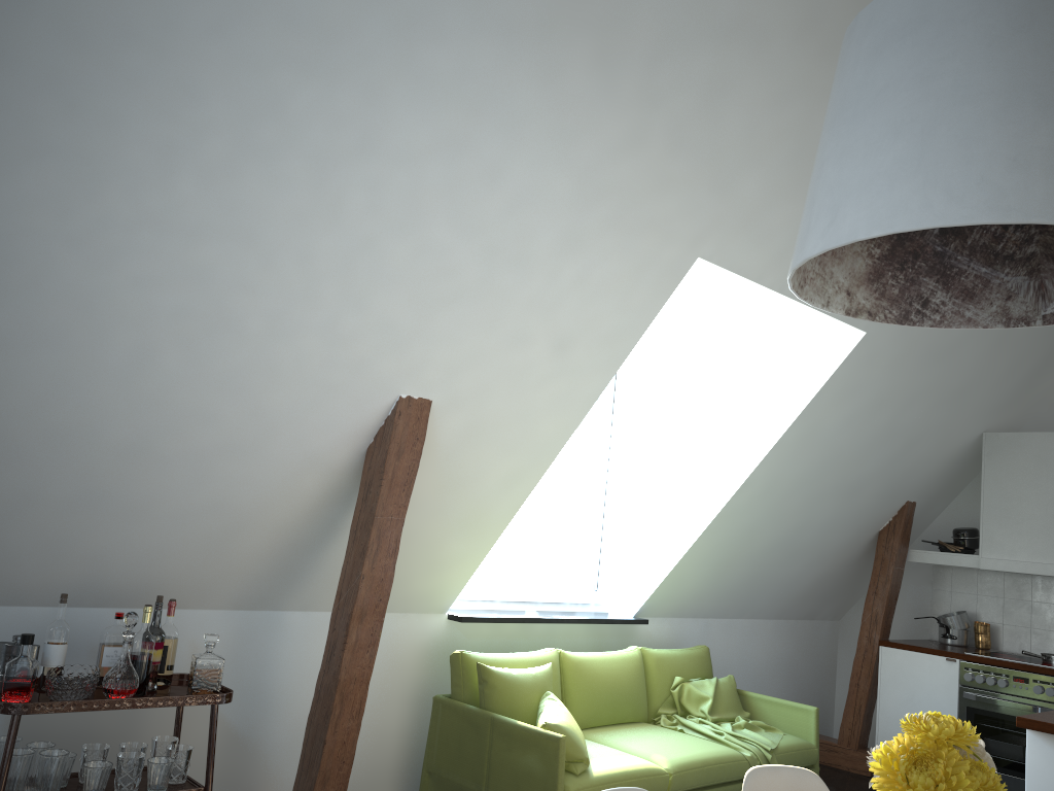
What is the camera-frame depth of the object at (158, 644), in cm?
326.2
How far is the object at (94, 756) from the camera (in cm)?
314.3
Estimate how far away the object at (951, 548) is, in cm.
636.3
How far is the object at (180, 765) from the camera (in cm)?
323.8
